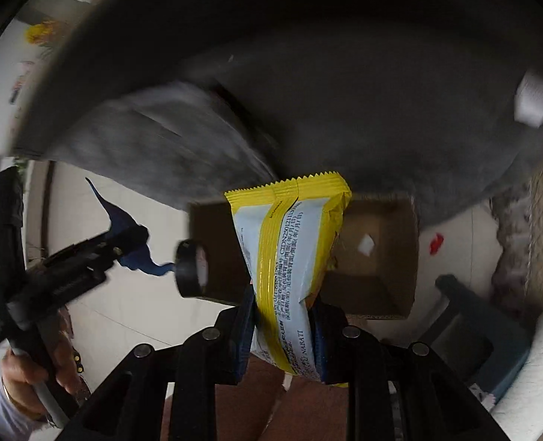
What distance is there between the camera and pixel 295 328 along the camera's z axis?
0.09m

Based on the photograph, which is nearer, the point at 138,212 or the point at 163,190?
the point at 163,190

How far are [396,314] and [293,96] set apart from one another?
33.1cm

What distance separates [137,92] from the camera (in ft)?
0.42

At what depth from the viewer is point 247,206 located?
0.11 meters

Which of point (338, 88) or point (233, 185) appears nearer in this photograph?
point (338, 88)

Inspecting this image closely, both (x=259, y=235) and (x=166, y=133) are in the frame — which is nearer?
(x=259, y=235)

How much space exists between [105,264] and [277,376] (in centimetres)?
46.9

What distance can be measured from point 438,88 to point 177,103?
184 millimetres

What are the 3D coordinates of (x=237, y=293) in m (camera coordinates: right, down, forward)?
(-0.069, 0.146, 0.444)

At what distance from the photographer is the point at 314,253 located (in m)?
0.09

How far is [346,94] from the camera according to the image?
0.14 metres

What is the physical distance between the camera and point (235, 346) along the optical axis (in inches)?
2.82

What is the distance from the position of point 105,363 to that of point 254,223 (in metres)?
1.89

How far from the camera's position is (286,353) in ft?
0.29

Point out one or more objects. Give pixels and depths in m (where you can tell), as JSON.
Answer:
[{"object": "dark blue stool", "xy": [474, 326]}, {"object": "wrapper", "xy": [287, 244], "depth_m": 0.091}, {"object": "white cushion", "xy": [542, 367]}, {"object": "dinosaur", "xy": [139, 258], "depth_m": 0.184}, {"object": "small white scrap", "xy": [366, 244], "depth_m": 0.646}, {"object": "box", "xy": [377, 259]}]

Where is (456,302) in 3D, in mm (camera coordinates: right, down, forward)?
(474, 203, 419)

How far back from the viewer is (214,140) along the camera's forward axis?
0.771 feet
